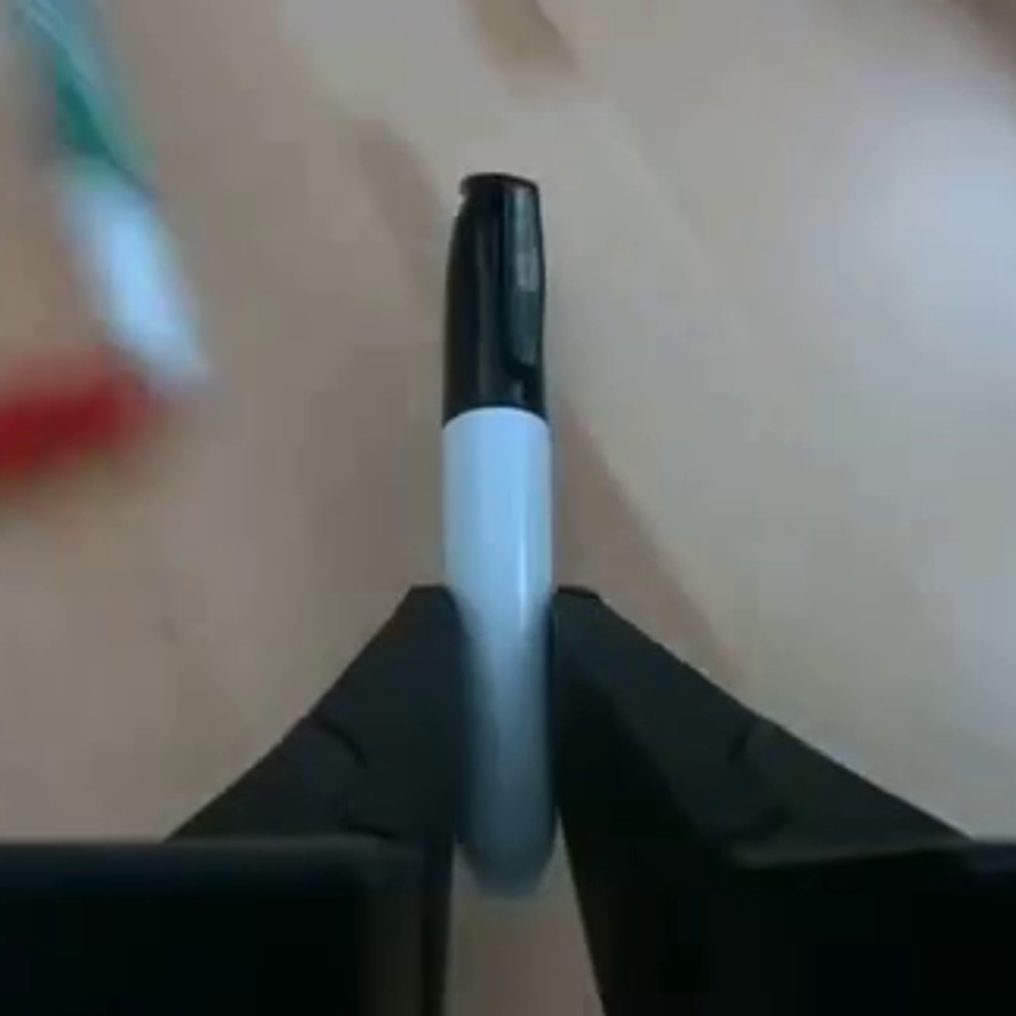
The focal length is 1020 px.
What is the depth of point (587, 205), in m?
0.161
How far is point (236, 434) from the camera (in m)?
0.136
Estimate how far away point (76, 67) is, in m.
0.160
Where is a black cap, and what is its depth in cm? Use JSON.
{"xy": [493, 330], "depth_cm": 11.9}
